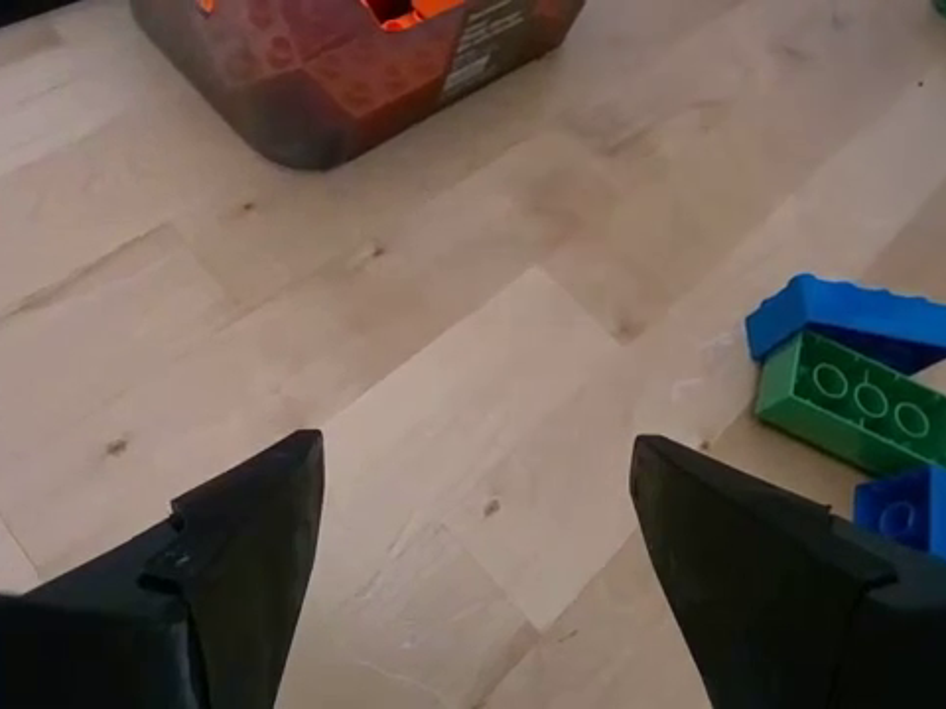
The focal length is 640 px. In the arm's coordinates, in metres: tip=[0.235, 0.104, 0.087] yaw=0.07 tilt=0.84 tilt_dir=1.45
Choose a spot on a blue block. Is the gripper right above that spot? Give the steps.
Blue block: at (850, 318)
Where the gripper would land: (388, 568)
Error right in the picture ≈ 0.165 m
Error up in the picture ≈ 0.088 m
Picture right, in the arm's axes = (cos(yaw), sin(yaw)) = (cos(0.07), sin(0.07)) = (0.998, 0.070)
Picture up, in the arm's axes = (-sin(yaw), cos(yaw)) = (-0.070, 0.998)
Move = error right × picture right + error up × picture up = 0.165 × (0.998, 0.070) + 0.088 × (-0.070, 0.998) = (0.159, 0.099) m
Goal = tip + move = (0.235, 0.104) + (0.159, 0.099) = (0.394, 0.203) m
Length of the move = √(0.159² + 0.099²) = 0.187 m
Lined up (within 0.02 m)? 0.187 ≥ 0.02, so no
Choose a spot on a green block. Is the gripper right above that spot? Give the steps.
Green block: at (854, 400)
Where the gripper would land: (388, 568)
Error right in the picture ≈ 0.166 m
Error up in the picture ≈ 0.058 m
Picture right, in the arm's axes = (cos(yaw), sin(yaw)) = (cos(0.07), sin(0.07)) = (0.998, 0.070)
Picture up, in the arm's axes = (-sin(yaw), cos(yaw)) = (-0.070, 0.998)
Move = error right × picture right + error up × picture up = 0.166 × (0.998, 0.070) + 0.058 × (-0.070, 0.998) = (0.162, 0.070) m
Goal = tip + move = (0.235, 0.104) + (0.162, 0.070) = (0.397, 0.174) m
Length of the move = √(0.162² + 0.070²) = 0.176 m
Lined up (within 0.02 m)? 0.176 ≥ 0.02, so no
